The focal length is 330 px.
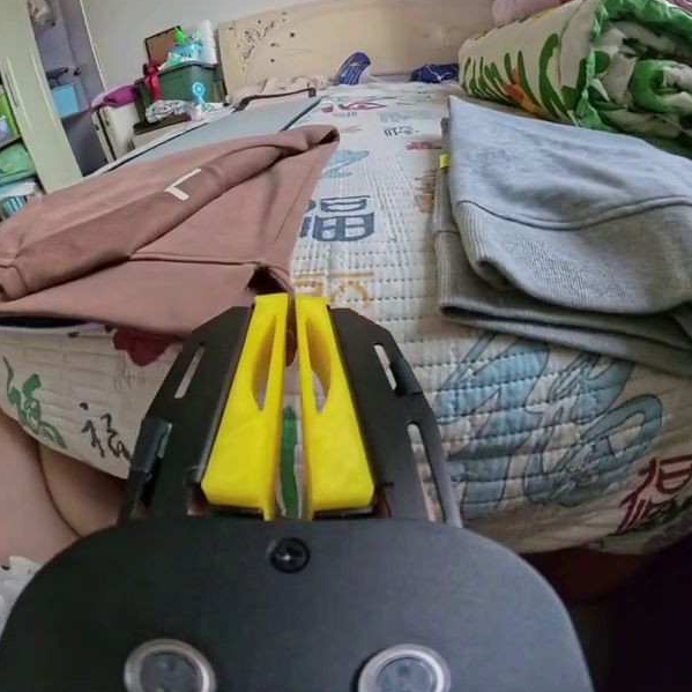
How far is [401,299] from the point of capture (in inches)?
9.91

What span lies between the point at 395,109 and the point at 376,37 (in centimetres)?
219.2

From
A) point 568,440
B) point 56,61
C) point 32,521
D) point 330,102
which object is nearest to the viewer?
point 568,440

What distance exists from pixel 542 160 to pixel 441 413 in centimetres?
30.2

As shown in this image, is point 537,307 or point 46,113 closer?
point 537,307

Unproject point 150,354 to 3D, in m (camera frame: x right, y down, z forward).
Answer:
(-0.170, 0.011, 0.253)

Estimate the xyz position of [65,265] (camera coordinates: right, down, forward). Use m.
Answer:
(-0.290, -0.077, 0.250)

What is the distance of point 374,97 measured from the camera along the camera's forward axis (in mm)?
1162

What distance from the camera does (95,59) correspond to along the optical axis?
1924mm

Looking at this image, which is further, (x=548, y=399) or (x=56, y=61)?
(x=56, y=61)

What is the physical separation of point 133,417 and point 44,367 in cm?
15.2

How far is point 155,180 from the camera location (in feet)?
1.28

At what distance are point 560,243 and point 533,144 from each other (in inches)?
9.05

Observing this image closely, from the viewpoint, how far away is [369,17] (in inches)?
74.60

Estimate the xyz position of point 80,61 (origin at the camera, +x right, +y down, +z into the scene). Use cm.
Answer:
(-288.3, -315.8, 189.9)

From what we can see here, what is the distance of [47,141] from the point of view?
194.3 cm

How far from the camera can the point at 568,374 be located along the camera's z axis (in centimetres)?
21.1

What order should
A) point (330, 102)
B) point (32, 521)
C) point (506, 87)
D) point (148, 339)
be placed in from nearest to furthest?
point (148, 339) < point (32, 521) < point (506, 87) < point (330, 102)

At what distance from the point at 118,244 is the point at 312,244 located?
202 mm

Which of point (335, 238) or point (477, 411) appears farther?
point (335, 238)

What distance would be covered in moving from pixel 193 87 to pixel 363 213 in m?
2.84

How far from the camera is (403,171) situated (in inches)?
16.57

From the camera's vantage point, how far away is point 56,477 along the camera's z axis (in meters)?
0.45
